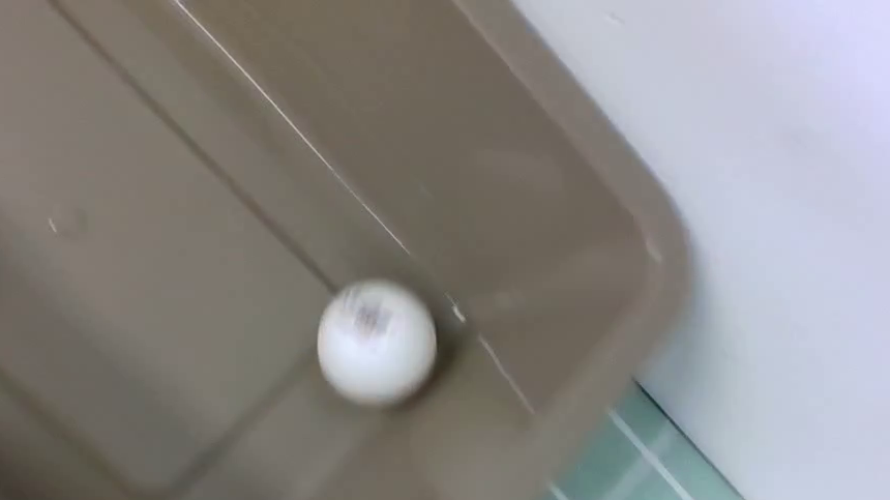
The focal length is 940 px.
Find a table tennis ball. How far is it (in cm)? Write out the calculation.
Location: (375, 327)
Opposite edges: (377, 281), (377, 405)
Size in the image = 405 - 281 = 124 px
Real size ≈ 4.4 cm
Depth = focal length * real size / size in the image = 940 * 4.4 / 124 = 33.4 cm
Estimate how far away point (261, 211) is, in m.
0.335
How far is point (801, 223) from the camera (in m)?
0.271
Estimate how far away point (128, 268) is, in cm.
31.7
